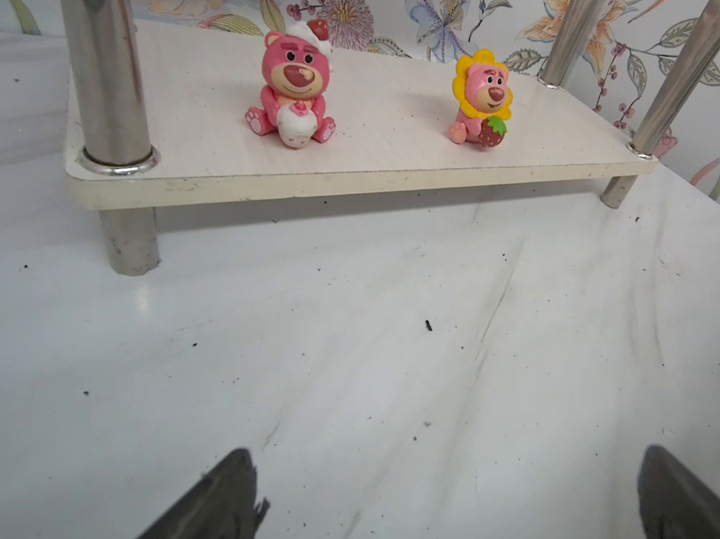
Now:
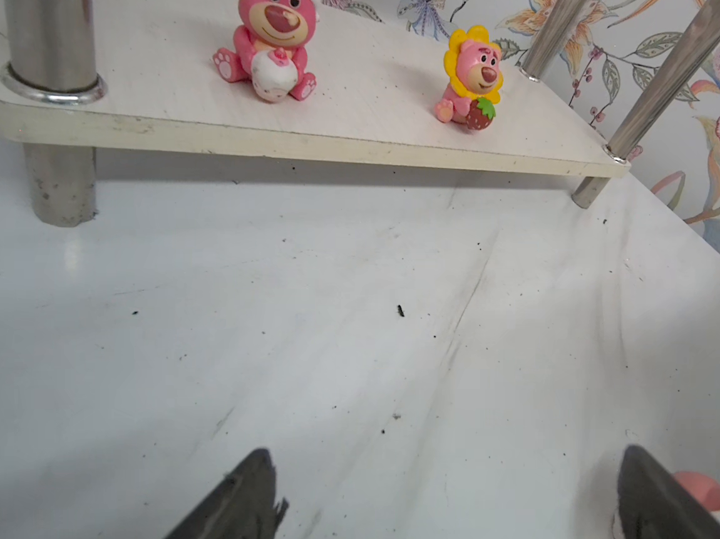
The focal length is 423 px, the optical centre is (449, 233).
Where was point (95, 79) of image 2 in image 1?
[150, 150]
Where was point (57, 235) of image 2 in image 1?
[129, 283]
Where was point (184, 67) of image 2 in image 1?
[221, 127]
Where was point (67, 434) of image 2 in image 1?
[146, 451]
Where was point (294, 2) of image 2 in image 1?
[308, 59]
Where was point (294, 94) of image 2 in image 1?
[317, 138]
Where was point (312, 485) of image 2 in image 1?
[350, 489]
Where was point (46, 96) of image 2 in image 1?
[113, 170]
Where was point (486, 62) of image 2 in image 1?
[492, 83]
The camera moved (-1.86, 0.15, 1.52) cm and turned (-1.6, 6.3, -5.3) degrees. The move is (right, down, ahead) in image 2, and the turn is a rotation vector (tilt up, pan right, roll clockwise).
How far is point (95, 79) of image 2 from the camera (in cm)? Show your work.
In image 1: (150, 150)
Lens distortion: small, but non-square pixels can throw off triangulation
Depth by eye ≈ 17.3 cm
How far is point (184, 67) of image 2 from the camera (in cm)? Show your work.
In image 1: (221, 127)
Lens distortion: small, but non-square pixels can throw off triangulation
Depth by eye ≈ 21.5 cm
